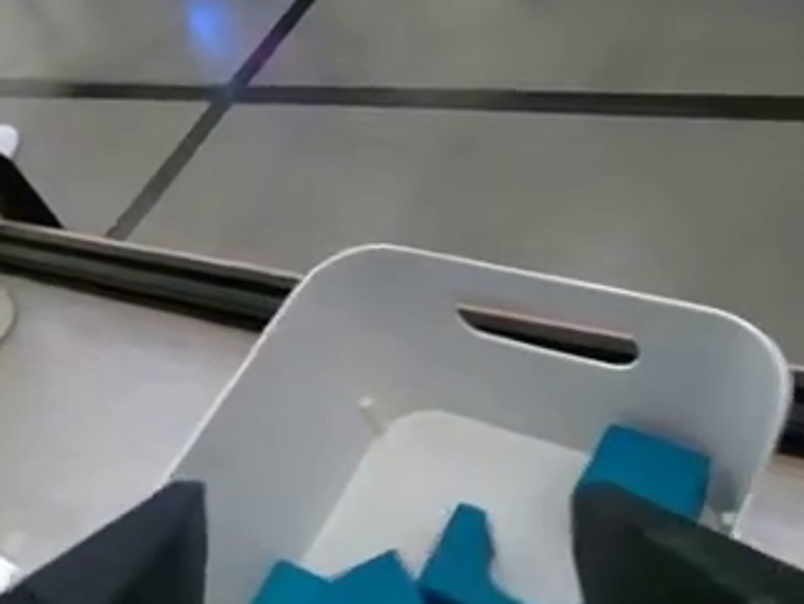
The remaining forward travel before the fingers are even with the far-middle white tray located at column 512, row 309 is 15.0 cm.
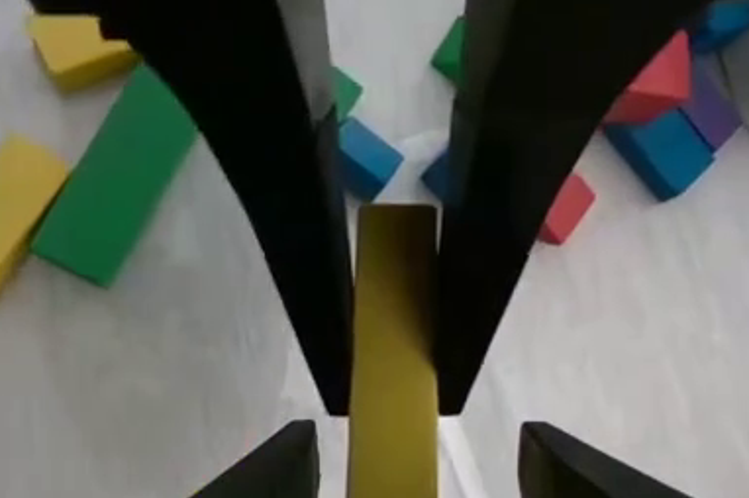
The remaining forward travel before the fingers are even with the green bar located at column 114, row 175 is 15.1 cm.
